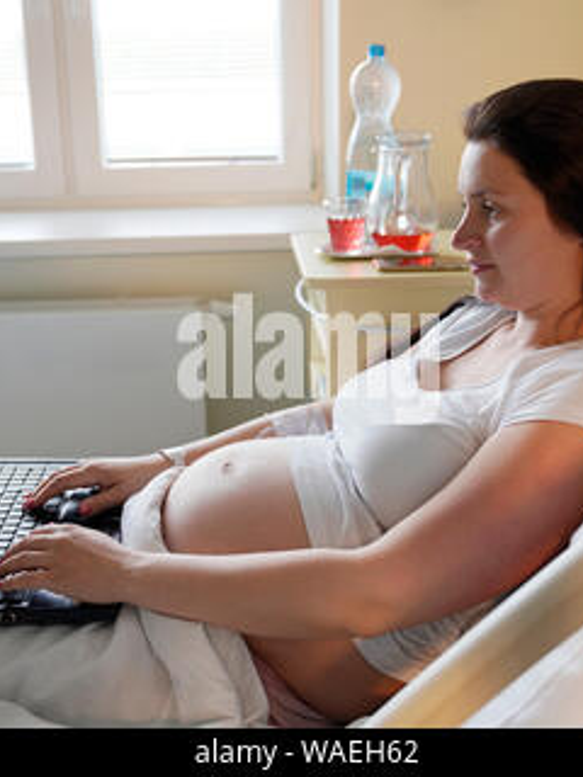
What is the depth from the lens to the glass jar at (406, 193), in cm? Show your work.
Edges: (402, 134), (402, 252)
Physical span parallel to the image plane ≈ 20.7 cm
Span in the image = 252 - 134 = 118 px
Focal length ≈ 990 px
Distance from the camera = focal length * physical span / span in the image = 990 * 20.7 / 118 = 173.7 cm
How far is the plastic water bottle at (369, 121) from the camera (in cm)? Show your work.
Edges: (373, 43), (365, 200)
Physical span parallel to the image plane ≈ 30.6 cm
Span in the image = sqrt((373 - 365)^2 + (200 - 43)^2) = 157 px
Distance from the camera = focal length * physical span / span in the image = 990 * 30.6 / 157 = 193.0 cm
